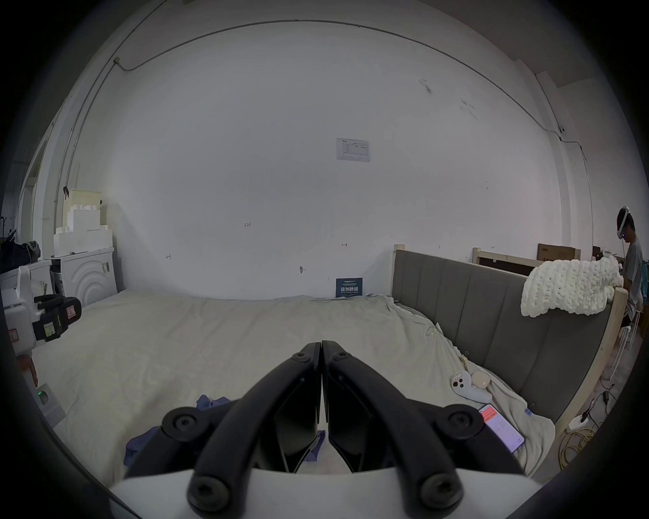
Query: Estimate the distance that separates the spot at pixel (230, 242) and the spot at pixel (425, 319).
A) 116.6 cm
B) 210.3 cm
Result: A)
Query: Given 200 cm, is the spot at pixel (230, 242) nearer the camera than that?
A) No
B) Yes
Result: B)
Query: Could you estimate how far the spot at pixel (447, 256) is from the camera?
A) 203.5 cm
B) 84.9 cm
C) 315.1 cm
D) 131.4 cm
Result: D)
